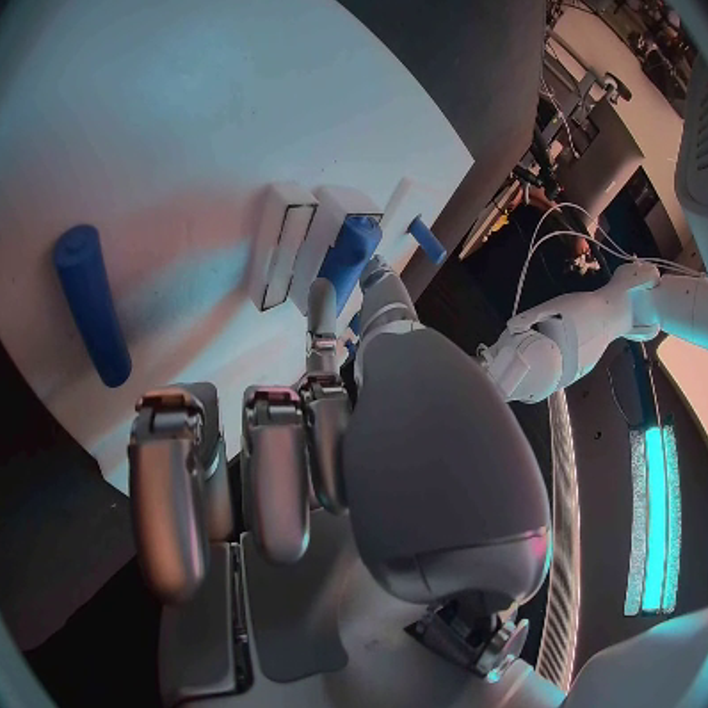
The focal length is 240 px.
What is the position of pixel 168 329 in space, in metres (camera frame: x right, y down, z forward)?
(-0.085, -0.009, 0.091)

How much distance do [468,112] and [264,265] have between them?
0.197m

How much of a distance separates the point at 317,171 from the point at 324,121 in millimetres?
20

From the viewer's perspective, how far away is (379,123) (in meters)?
0.102

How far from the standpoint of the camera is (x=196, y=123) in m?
0.049

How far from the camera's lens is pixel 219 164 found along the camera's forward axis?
64 mm

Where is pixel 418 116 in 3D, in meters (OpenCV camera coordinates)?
(0.038, -0.116, 0.116)

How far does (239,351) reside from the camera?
0.507ft

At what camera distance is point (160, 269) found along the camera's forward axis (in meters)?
0.071

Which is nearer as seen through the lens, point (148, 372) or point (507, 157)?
point (148, 372)

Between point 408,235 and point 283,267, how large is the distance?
167 mm

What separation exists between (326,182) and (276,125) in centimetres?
4.2

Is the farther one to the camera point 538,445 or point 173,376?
point 538,445

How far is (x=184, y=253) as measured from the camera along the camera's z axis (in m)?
0.075

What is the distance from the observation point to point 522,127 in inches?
11.04

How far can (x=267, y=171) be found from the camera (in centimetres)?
8.1

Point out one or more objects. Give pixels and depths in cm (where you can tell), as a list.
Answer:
- long blue block (345, 257): 12.1 cm
- blue peg (93, 301)

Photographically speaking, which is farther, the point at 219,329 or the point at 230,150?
the point at 219,329
